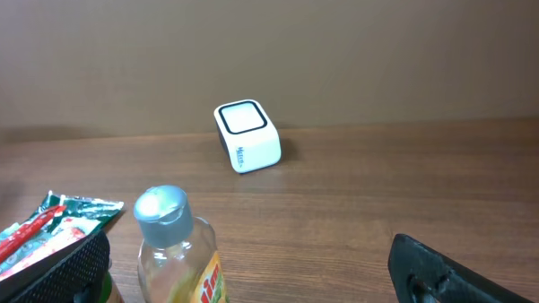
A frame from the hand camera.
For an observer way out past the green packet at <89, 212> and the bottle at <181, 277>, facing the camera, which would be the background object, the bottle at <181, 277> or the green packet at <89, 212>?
the bottle
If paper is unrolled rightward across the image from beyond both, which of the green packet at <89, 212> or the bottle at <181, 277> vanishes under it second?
the bottle
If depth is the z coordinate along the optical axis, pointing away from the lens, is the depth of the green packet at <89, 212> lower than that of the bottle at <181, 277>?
no
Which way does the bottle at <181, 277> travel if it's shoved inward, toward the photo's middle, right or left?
right
